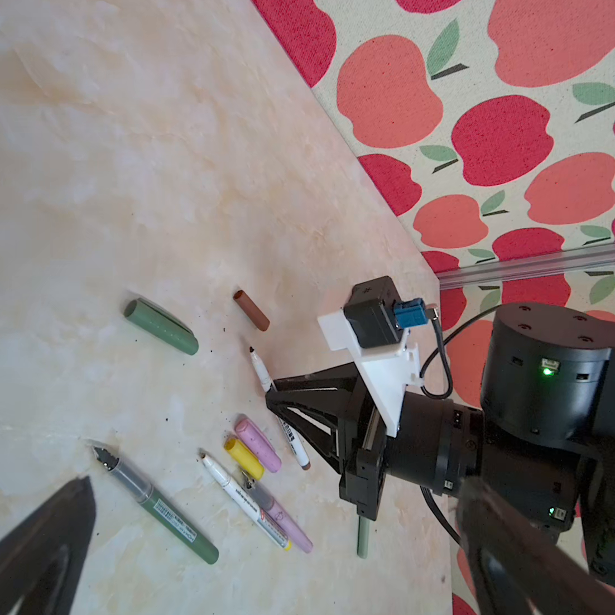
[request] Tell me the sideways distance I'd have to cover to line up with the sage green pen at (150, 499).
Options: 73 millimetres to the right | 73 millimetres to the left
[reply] 73 millimetres to the left
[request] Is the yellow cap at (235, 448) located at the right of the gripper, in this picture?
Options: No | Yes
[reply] No
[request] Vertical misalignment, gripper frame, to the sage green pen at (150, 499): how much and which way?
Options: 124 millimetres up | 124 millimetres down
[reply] 124 millimetres down
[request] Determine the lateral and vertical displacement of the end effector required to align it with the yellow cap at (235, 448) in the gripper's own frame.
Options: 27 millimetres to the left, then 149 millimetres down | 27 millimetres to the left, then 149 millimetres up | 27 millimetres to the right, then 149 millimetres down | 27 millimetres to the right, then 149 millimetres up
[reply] 27 millimetres to the left, then 149 millimetres down
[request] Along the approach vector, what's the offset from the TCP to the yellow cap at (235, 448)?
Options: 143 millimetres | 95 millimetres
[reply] 143 millimetres
